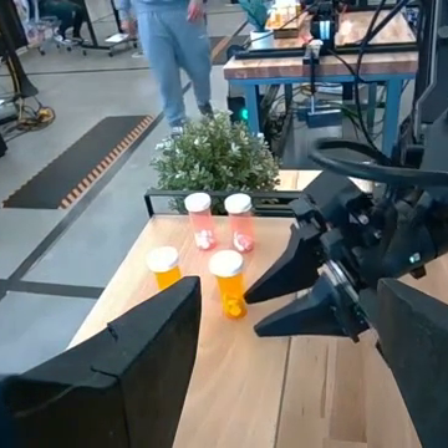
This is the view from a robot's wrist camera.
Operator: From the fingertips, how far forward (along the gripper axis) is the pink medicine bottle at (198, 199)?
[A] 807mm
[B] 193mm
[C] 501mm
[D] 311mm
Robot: D
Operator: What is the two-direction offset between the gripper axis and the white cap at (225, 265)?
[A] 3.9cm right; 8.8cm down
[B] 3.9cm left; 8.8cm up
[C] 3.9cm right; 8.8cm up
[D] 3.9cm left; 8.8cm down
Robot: D
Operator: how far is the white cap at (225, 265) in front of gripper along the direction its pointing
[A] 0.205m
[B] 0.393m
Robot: A
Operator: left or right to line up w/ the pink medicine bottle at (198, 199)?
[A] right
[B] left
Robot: B
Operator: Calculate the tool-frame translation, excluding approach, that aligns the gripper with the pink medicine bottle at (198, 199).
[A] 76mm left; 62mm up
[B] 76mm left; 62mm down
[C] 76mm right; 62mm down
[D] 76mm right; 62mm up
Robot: B
